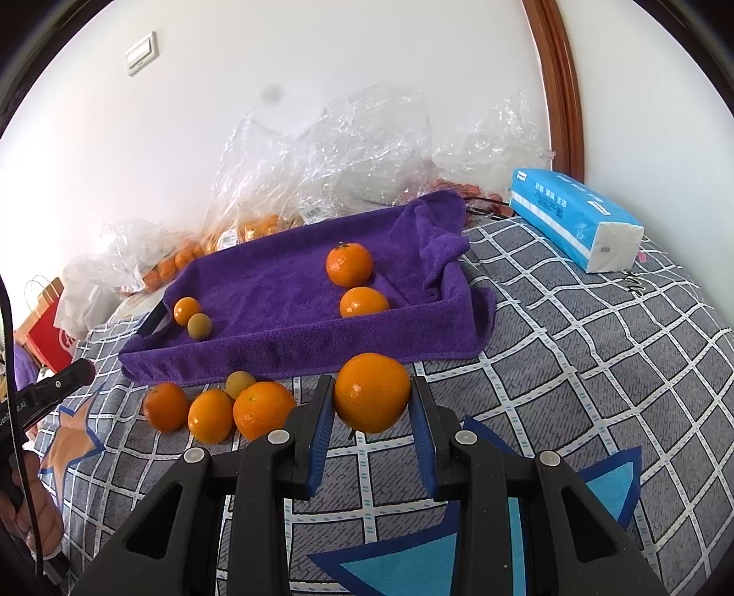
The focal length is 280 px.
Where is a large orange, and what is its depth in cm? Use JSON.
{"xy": [373, 383], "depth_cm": 10.1}
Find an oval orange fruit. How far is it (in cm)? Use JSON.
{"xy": [347, 262], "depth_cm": 24.6}
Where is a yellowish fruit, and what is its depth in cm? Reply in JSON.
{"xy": [238, 381], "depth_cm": 17.4}
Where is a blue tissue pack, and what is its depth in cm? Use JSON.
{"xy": [600, 236], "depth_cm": 17.7}
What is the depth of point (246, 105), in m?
0.36
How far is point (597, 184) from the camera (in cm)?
36.5
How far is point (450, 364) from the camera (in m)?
0.17
